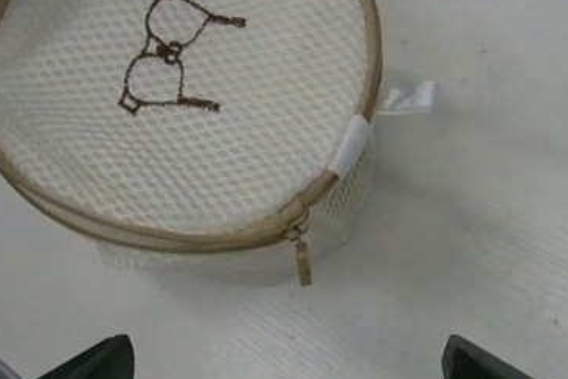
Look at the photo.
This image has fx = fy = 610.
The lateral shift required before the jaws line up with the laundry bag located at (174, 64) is 1.7 inches left.
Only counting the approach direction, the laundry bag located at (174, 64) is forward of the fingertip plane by 4.9 inches.
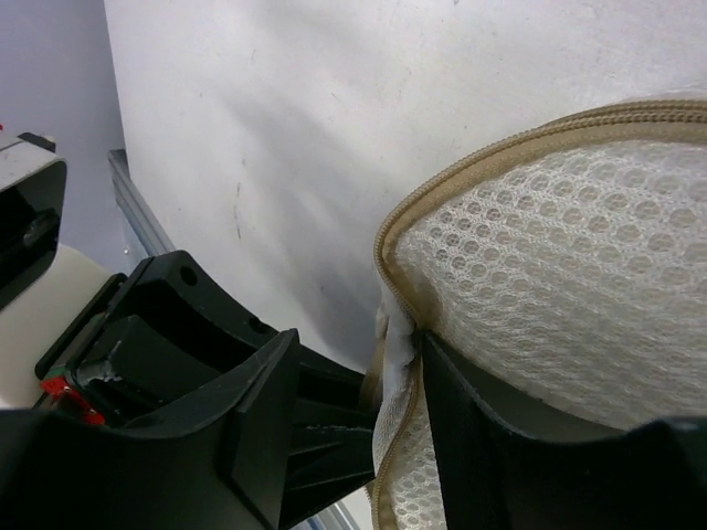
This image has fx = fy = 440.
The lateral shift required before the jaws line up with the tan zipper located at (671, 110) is 2.5 inches right.
